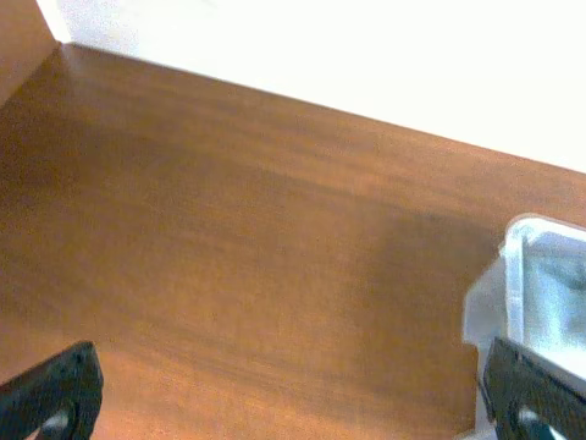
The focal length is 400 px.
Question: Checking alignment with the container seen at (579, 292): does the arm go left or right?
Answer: Going by the photo, right.

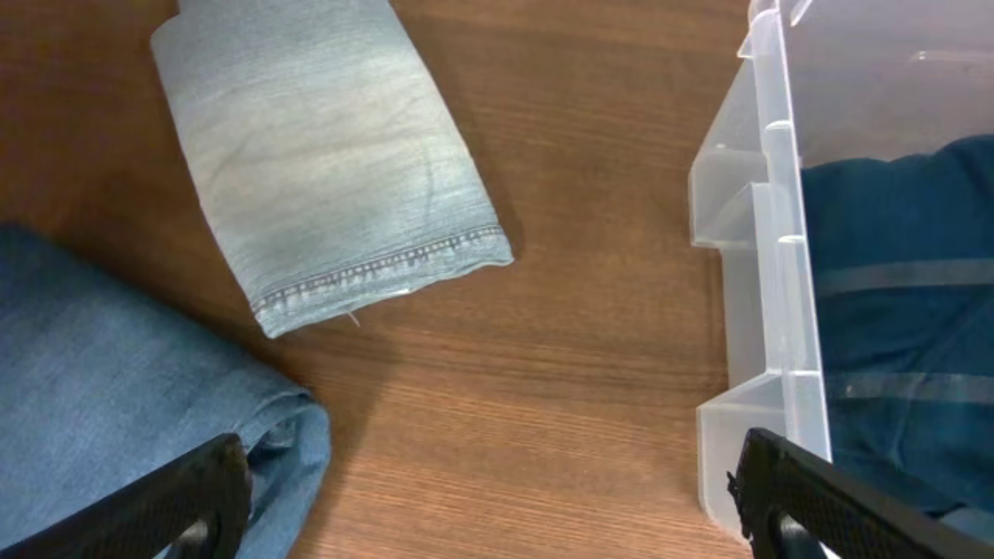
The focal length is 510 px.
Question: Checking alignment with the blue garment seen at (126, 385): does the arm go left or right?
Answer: Going by the photo, left.

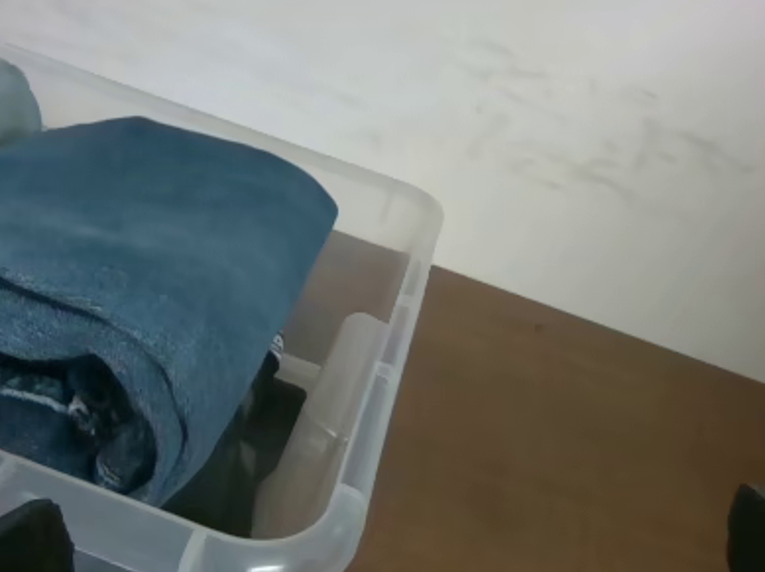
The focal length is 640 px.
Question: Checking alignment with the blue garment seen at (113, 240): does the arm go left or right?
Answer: Going by the photo, left.

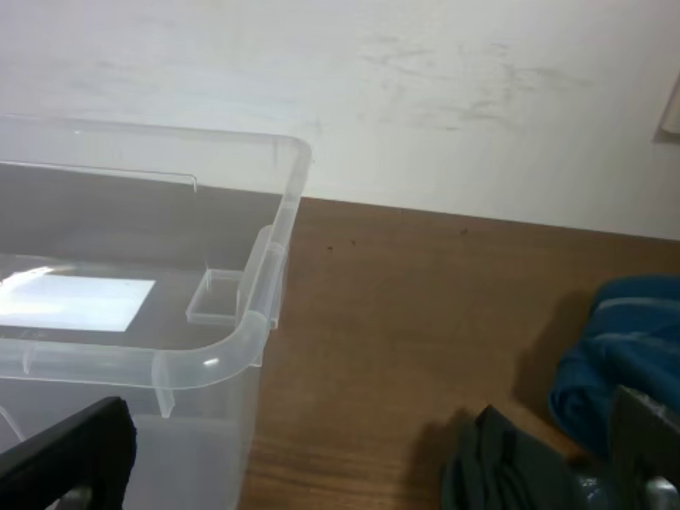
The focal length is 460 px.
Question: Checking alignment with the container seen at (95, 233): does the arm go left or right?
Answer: Going by the photo, left.

